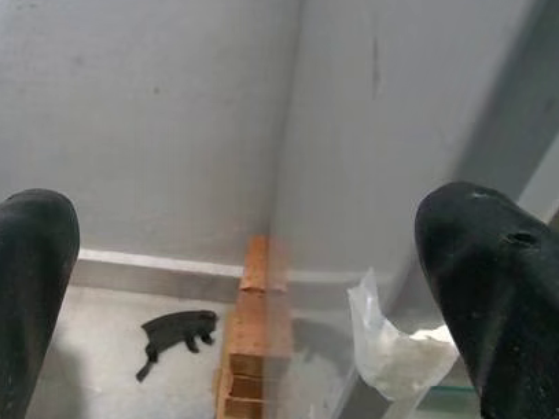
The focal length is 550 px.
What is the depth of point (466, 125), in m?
0.130
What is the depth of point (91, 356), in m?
0.872
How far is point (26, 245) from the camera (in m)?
0.076
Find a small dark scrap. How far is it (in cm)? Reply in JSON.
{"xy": [173, 329], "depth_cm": 90.1}
